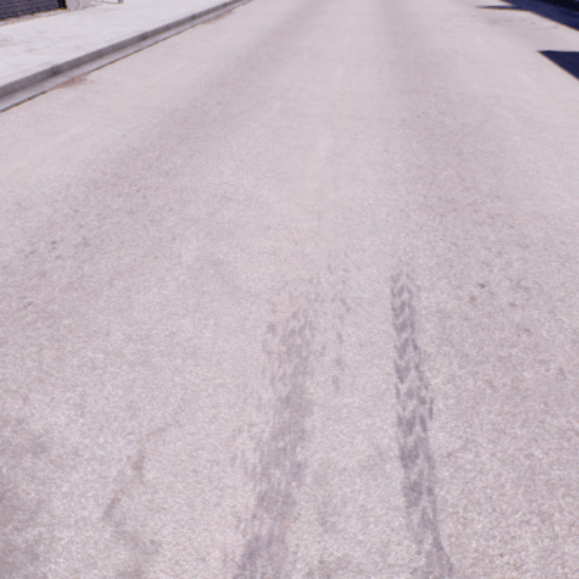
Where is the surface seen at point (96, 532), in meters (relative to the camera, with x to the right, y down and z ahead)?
(-0.90, 1.13, 2.03)

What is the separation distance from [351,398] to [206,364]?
3.10 ft

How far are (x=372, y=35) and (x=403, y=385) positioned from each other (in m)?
15.0

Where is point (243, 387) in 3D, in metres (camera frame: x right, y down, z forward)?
(-0.30, 0.61, 2.81)

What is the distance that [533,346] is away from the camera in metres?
3.25

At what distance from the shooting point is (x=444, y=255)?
4.20 m

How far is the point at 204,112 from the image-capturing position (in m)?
7.72

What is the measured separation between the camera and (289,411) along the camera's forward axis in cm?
267

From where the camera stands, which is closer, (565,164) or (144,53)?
(565,164)

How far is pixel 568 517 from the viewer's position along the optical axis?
89.0 inches

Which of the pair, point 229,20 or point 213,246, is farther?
point 229,20

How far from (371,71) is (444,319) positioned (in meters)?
8.75

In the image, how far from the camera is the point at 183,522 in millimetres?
2097

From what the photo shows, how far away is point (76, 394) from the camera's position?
2.68m

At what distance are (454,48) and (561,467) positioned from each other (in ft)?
43.5

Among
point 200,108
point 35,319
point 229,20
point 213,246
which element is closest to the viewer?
point 35,319

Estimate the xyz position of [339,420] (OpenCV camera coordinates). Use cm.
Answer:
(28, 76, 265)

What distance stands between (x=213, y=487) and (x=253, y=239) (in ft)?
8.29

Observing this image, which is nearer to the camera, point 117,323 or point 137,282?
point 117,323

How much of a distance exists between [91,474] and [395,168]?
490 cm

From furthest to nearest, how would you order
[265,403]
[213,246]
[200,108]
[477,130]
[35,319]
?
1. [200,108]
2. [477,130]
3. [213,246]
4. [35,319]
5. [265,403]

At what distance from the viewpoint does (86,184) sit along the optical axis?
17.1 feet

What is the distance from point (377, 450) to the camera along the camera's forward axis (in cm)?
250
